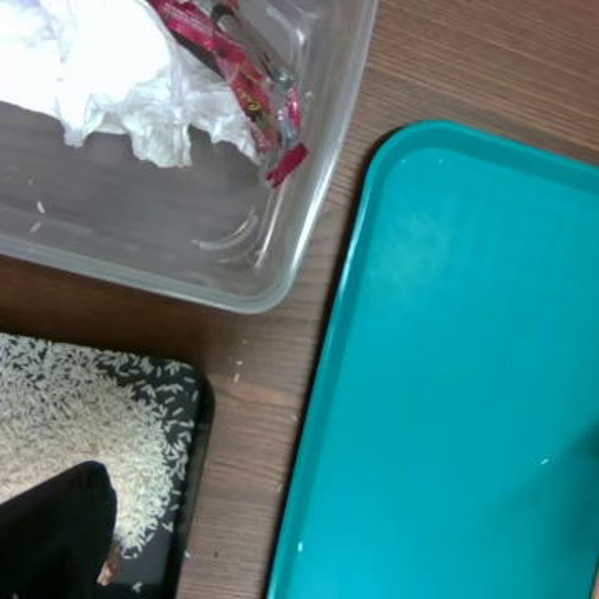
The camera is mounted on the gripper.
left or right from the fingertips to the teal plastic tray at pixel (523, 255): right
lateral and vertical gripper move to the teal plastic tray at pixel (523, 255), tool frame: right by 104 mm, then down by 64 mm
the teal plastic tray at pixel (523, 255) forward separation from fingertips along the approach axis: 281 mm
